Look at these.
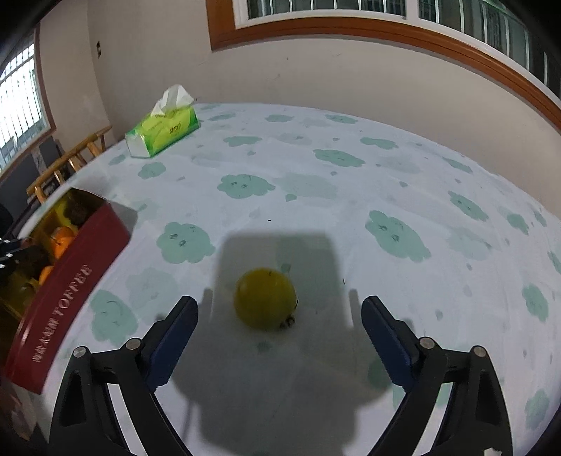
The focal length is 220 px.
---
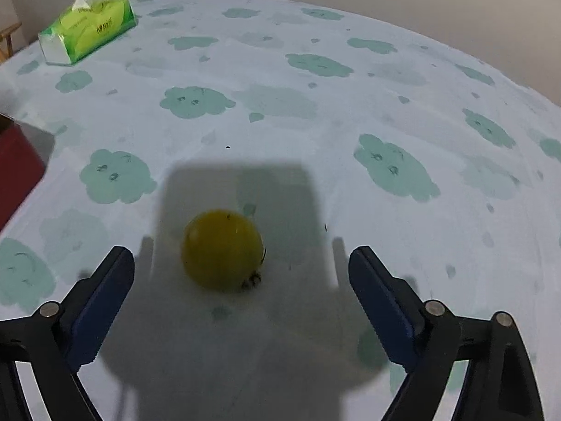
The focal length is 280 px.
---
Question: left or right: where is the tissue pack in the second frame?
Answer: left

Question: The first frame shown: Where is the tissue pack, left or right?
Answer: left

